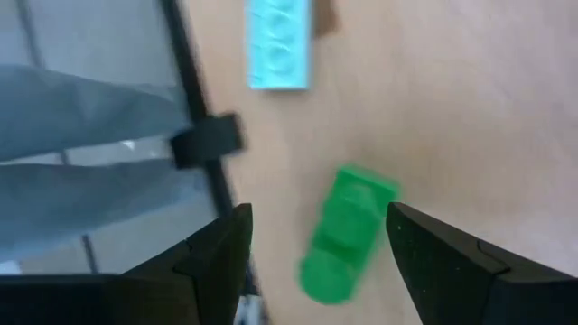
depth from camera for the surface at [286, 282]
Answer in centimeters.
18.1
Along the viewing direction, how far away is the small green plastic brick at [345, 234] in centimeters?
12.4
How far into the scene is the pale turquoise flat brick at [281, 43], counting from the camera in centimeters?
14.7
